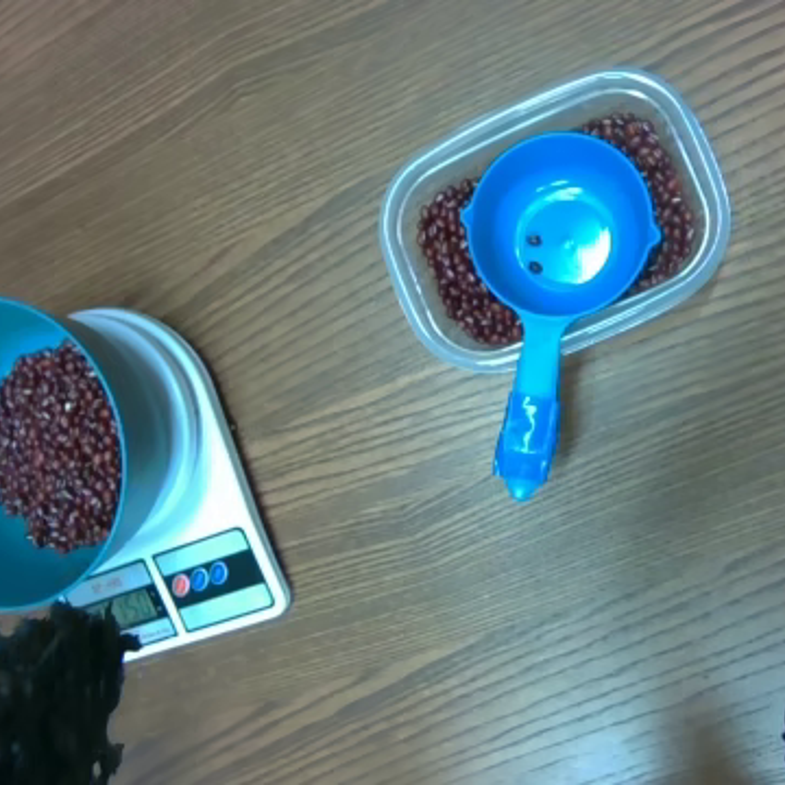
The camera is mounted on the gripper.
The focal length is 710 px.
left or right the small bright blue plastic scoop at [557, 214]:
right
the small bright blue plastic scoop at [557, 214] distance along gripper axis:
12.0 in
